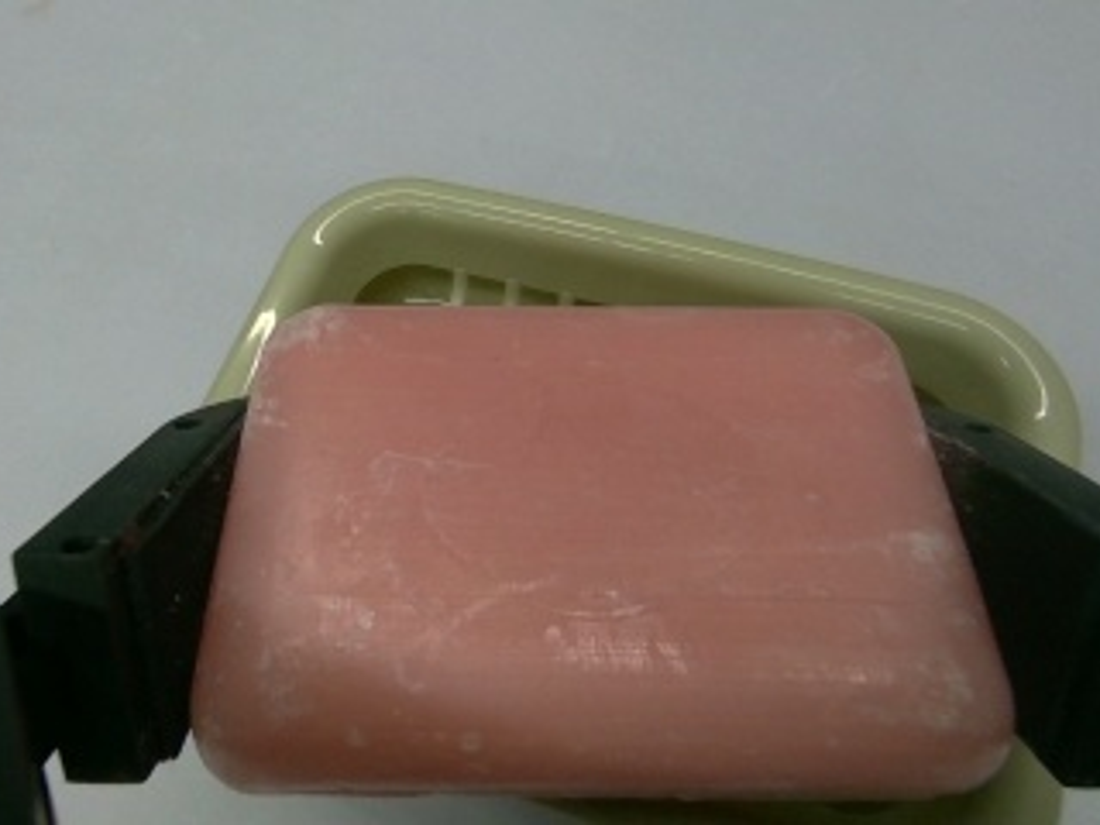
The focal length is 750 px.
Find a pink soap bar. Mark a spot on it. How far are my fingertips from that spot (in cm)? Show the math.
Where the fingertips would meet: pixel (566, 455), depth ≈ 11.2 cm
Pink soap bar: pixel (596, 575), depth ≈ 6.9 cm
Forward = object depth − fingertip depth = 6.9 − 11.2 = -4.3 cm
Right of the fingertips ≈ -0.1 cm
Down from the fingertips ≈ 0.8 cm
Straight-line distance = √(forward² + right² + down²) = √((-4.3)² + (-0.1)² + 0.8²) = 4.4 cm
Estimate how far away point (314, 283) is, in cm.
12.5
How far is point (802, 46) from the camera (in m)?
0.175
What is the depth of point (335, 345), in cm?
8.3
